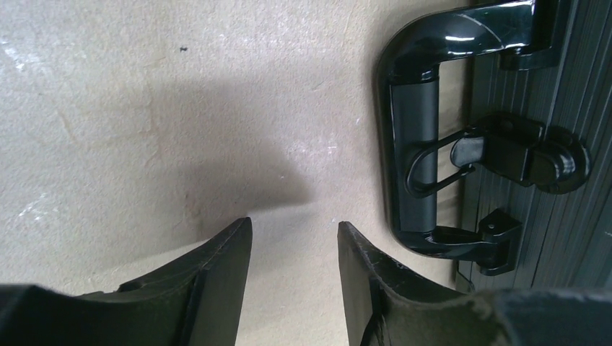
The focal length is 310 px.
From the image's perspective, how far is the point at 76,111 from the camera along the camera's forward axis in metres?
0.106

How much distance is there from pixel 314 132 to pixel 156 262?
0.095m

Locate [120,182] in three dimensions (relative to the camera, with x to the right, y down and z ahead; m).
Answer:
(-0.075, 0.003, 0.122)

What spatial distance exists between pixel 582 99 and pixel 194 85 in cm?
15.1

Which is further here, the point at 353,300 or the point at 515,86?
the point at 515,86

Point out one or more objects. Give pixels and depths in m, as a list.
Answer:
- latch (505, 153): 0.148 m

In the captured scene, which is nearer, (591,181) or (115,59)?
(115,59)

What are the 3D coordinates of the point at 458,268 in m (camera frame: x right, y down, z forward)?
(0.114, 0.072, 0.238)

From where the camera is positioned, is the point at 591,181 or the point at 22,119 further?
the point at 591,181

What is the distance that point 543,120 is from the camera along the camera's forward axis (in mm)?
136

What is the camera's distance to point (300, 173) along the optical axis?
0.155 m

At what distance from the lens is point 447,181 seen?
164mm

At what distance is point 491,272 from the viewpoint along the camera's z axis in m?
0.183

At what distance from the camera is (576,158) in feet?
0.422

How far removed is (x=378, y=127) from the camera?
0.163 meters

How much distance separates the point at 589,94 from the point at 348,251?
0.110 meters

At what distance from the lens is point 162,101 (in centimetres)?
11.6

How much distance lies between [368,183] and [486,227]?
0.231 ft
